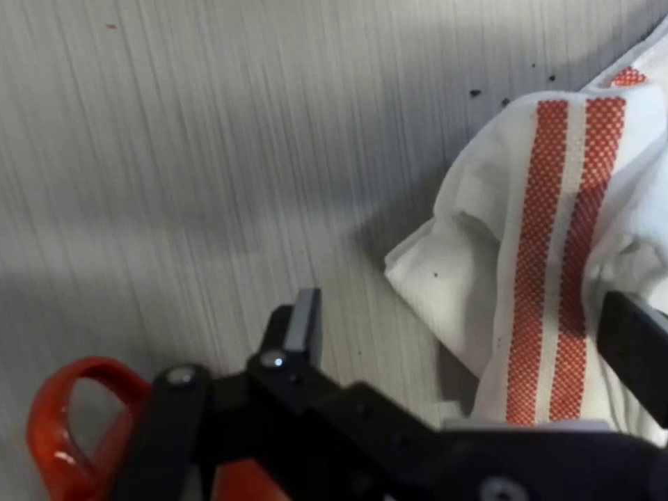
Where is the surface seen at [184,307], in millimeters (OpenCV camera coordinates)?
(-58, 22, 202)

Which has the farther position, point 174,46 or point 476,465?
point 174,46

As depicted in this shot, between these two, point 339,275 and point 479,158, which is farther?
point 339,275

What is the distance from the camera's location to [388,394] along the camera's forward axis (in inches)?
8.39

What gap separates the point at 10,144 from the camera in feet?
0.61

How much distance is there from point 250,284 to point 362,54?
96 millimetres

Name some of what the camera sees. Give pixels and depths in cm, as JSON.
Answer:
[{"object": "counter", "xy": [229, 139], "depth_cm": 18.9}, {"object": "towel", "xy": [578, 229], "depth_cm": 14.1}]

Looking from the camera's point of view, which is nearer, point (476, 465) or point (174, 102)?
point (476, 465)

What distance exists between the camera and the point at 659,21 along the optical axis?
0.609ft

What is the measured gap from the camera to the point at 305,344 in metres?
0.13

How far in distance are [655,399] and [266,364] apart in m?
0.10

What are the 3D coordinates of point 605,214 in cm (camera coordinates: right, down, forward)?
(7.6, -1.0, 13.9)

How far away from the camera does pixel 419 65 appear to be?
0.612 feet

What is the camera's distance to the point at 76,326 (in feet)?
0.66

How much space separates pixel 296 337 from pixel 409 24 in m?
0.12

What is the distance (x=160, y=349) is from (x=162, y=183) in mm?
65

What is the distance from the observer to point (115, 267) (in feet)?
0.65

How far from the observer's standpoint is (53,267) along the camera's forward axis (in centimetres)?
19.7
